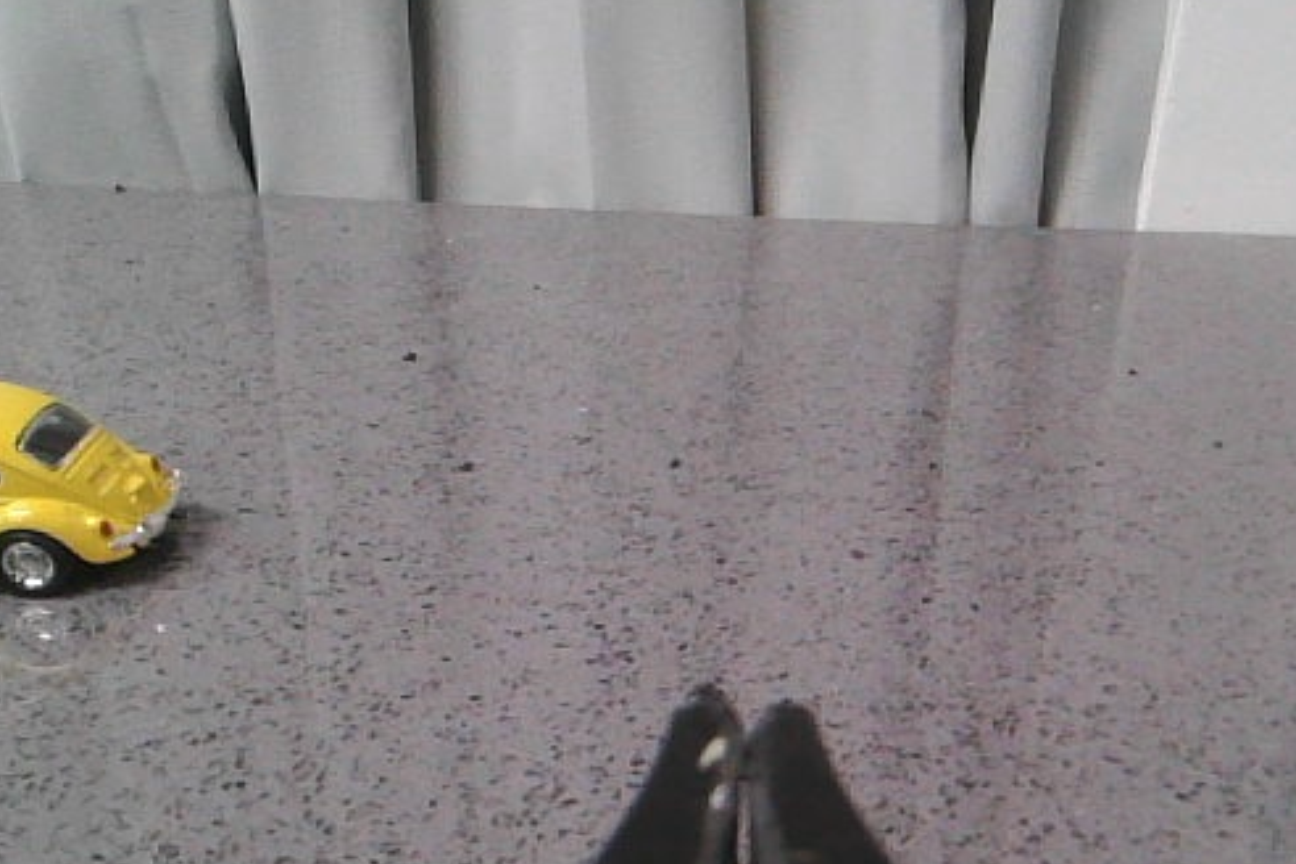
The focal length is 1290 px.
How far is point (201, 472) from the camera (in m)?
0.37
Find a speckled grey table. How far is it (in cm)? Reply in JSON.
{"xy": [1081, 575], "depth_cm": 33.2}
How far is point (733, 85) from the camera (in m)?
0.62
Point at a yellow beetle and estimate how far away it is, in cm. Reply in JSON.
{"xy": [17, 514], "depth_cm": 29.9}
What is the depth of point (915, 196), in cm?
64.2
